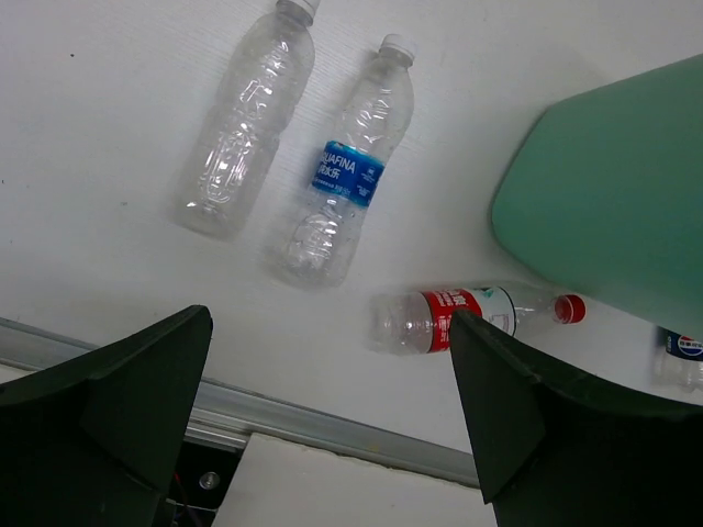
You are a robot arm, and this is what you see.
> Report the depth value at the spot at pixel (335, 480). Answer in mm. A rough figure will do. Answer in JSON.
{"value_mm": 480}
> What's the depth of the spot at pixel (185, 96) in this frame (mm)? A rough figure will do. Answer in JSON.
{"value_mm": 372}
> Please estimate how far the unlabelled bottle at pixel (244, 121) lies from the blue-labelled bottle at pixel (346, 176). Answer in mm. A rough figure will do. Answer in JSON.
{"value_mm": 106}
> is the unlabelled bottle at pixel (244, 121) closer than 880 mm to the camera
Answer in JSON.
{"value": true}
